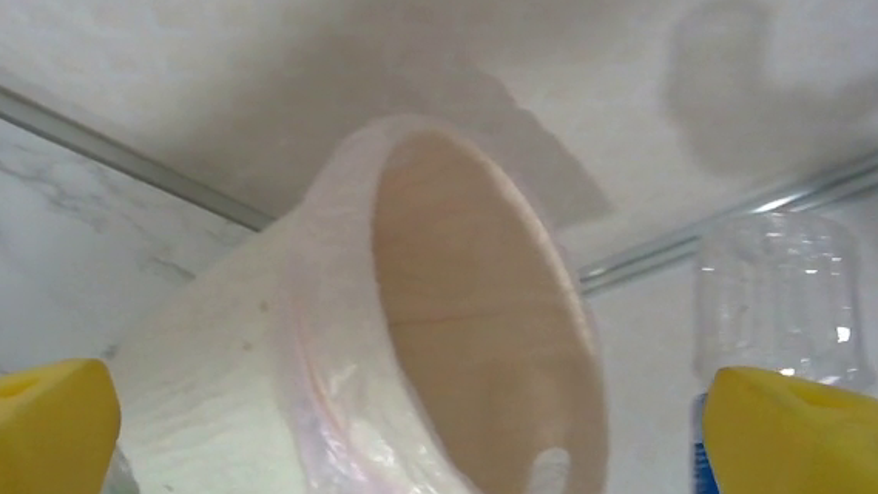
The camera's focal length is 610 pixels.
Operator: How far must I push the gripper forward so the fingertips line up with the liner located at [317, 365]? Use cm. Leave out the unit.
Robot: 14.6
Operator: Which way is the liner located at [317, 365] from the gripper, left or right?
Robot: left
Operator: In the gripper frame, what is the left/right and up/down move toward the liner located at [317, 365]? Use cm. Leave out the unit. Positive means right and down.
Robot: -4.5, 13.6
